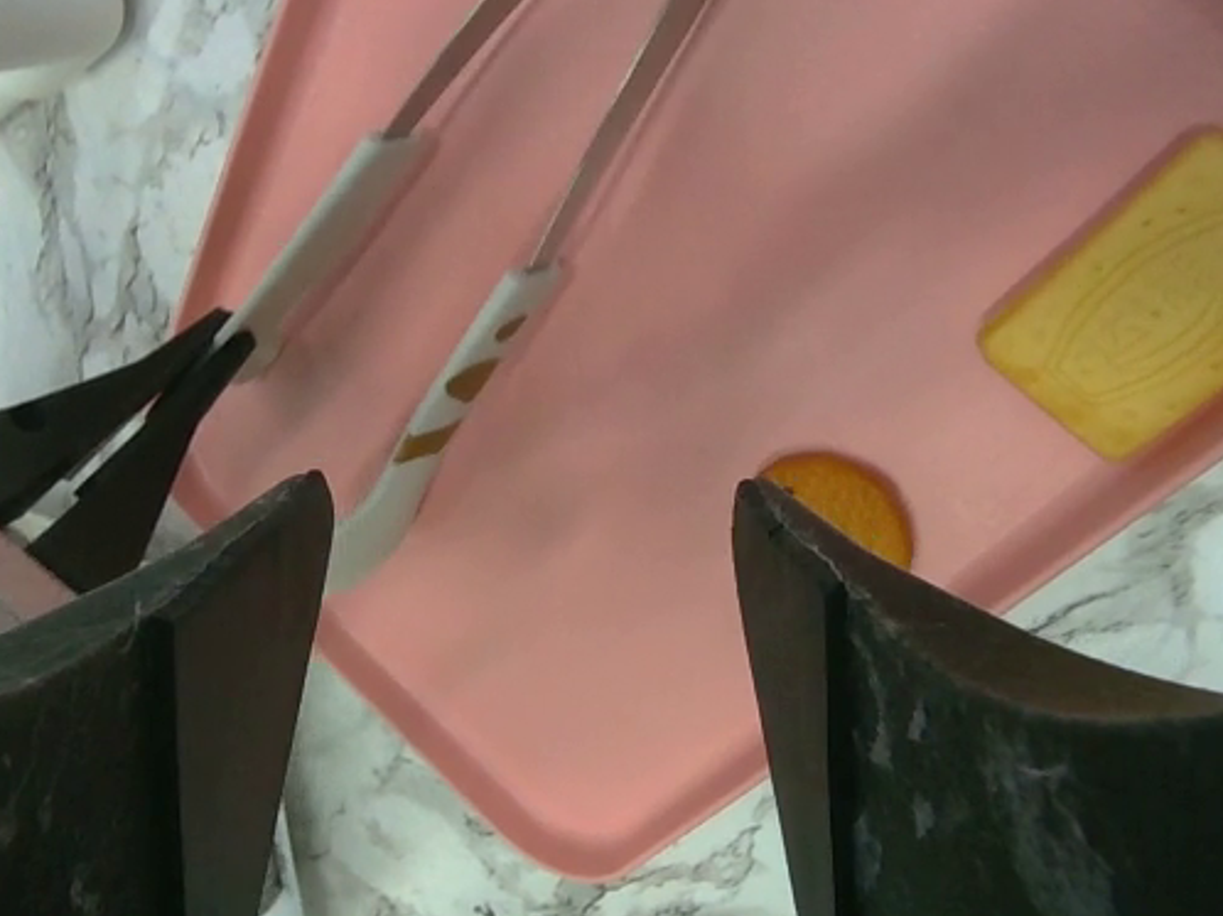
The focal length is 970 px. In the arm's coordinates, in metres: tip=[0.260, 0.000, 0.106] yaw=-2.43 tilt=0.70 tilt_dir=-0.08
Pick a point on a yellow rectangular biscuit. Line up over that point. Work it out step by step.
Yellow rectangular biscuit: at (1214, 263)
Where the gripper would land: (742, 323)
Gap right in the image ≈ 0.087 m
Gap up in the image ≈ 0.028 m
Image right, in the arm's axes = (cos(yaw), sin(yaw)) = (cos(-2.43), sin(-2.43)) = (-0.757, -0.653)
Image up, in the arm's axes = (-sin(yaw), cos(yaw)) = (0.653, -0.757)
Move = gap right × image right + gap up × image up = 0.087 × (-0.757, -0.653) + 0.028 × (0.653, -0.757) = (-0.048, -0.078) m
Target = tip + move = (0.260, 0.000) + (-0.048, -0.078) = (0.212, -0.078) m
Distance to move = √((-0.048)² + (-0.078)²) = 0.092 m
Already lined up (within 0.02 m)? 0.092 ≥ 0.02, so no
